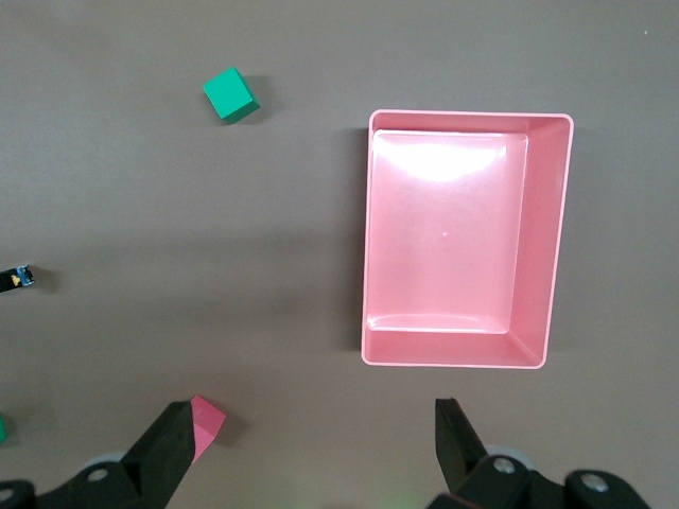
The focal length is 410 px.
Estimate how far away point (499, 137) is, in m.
0.572
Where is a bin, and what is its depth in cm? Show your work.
Position in the image: (552, 245)
Endpoints: (365, 236), (559, 243)
Apparent span = sqrt((559 - 365)^2 + (243 - 236)^2) = 194 px
True span ≈ 25.5 cm
Distance from the camera = focal length * true span / apparent span = 410 * 25.5 / 194 = 53.9 cm
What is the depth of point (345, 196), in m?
0.596
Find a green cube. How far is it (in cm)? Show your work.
Position in the image: (231, 93)
Endpoints: (213, 106), (248, 85)
Apparent span = sqrt((248 - 213)^2 + (106 - 85)^2) = 41 px
True span ≈ 5.3 cm
Distance from the camera = focal length * true span / apparent span = 410 * 5.3 / 41 = 53.0 cm
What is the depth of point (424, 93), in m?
0.566
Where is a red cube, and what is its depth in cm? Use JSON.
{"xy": [208, 420], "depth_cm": 63.4}
